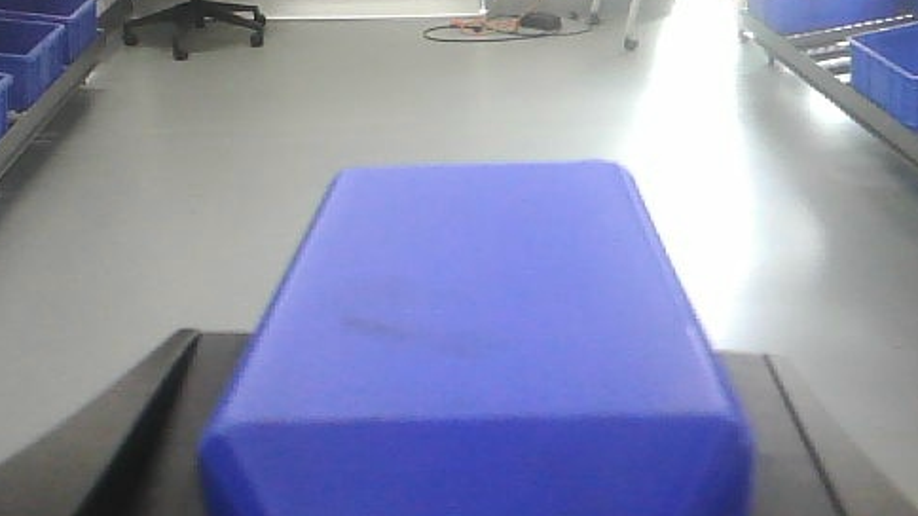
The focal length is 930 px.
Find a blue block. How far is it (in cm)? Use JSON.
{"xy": [477, 361], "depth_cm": 8.1}
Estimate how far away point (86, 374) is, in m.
1.736
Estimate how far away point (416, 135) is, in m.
2.737
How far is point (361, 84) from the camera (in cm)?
314.4
